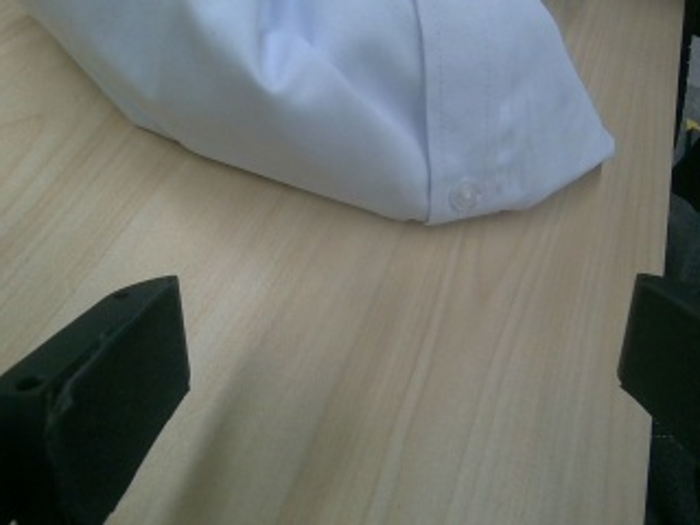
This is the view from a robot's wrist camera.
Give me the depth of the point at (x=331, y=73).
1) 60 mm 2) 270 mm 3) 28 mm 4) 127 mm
4) 127 mm
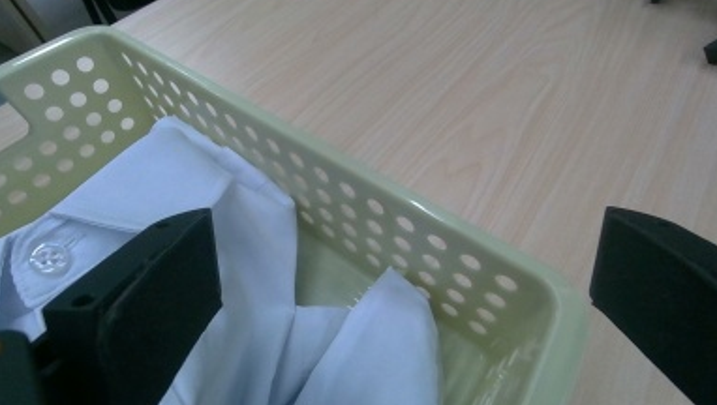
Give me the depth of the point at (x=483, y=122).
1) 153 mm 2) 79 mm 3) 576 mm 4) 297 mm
4) 297 mm
